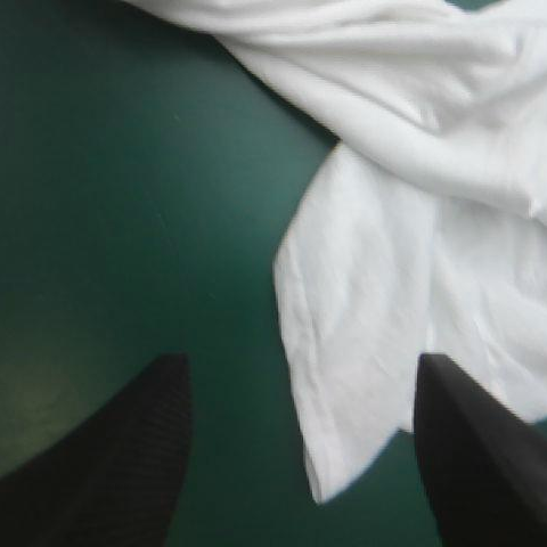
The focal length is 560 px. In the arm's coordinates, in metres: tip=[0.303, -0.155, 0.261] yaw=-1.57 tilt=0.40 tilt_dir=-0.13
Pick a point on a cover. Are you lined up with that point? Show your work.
Cover: at (369, 274)
Spot straight below the gripper: (286, 316)
Gap right in the picture ≈ 0.046 m
Gap up in the picture ≈ 0.022 m
Picture right, in the arm's axes = (cos(yaw), sin(yaw)) = (cos(-1.57), sin(-1.57)) = (0.001, -1.000)
Picture up, in the arm's axes = (-sin(yaw), cos(yaw)) = (1.000, 0.001)
Move = gap right × picture right + gap up × picture up = 0.046 × (0.001, -1.000) + 0.022 × (1.000, 0.001) = (0.022, -0.046) m
New position = tip + move = (0.303, -0.155) + (0.022, -0.046) = (0.325, -0.201) m
Distance to move = √(0.022² + (-0.046)²) = 0.051 m
Lined up (within 0.02 m)? 0.051 ≥ 0.02, so no
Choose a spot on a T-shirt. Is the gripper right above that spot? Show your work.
T-shirt: at (489, 171)
Spot straight below the gripper: (286, 316)
Gap right in the picture ≈ 0.108 m
Gap up in the picture ≈ 0.074 m
Picture right, in the arm's axes = (cos(yaw), sin(yaw)) = (cos(-1.57), sin(-1.57)) = (0.001, -1.000)
Picture up, in the arm's axes = (-sin(yaw), cos(yaw)) = (1.000, 0.001)
Move = gap right × picture right + gap up × picture up = 0.108 × (0.001, -1.000) + 0.074 × (1.000, 0.001) = (0.074, -0.108) m
New position = tip + move = (0.303, -0.155) + (0.074, -0.108) = (0.377, -0.263) m
Distance to move = √(0.074² + (-0.108)²) = 0.131 m
Lined up (within 0.02 m)? 0.131 ≥ 0.02, so no
